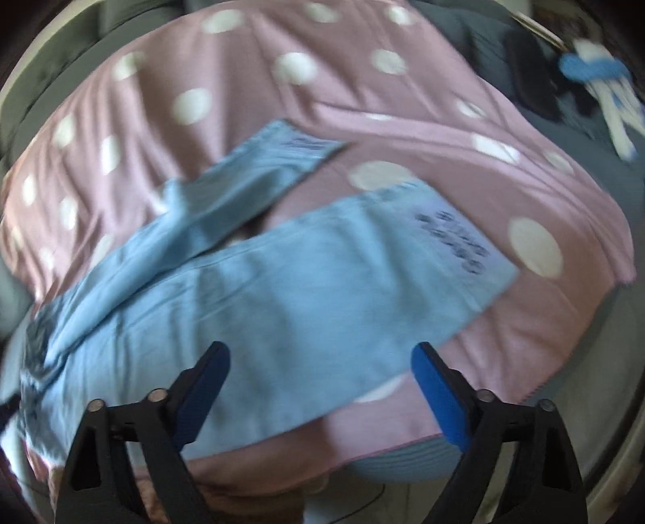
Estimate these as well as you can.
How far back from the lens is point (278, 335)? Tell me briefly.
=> Along the camera's viewing axis, point (278, 335) is 19 cm out.
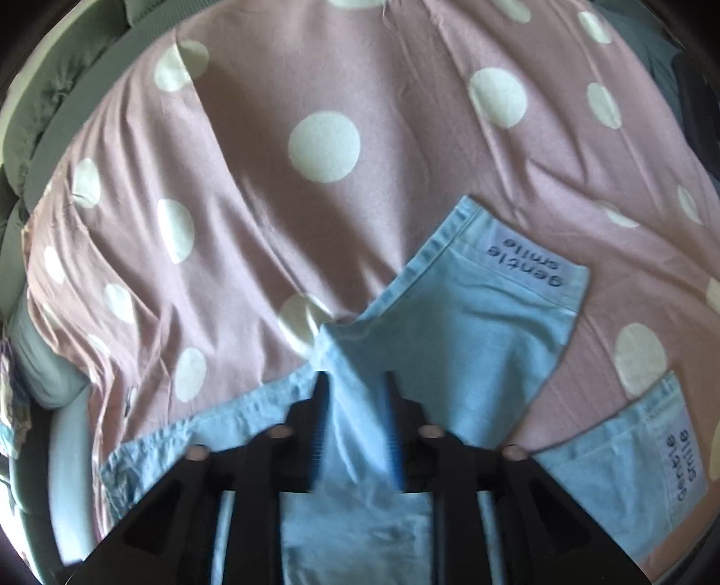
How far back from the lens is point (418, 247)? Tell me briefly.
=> Along the camera's viewing axis, point (418, 247) is 26 cm out.
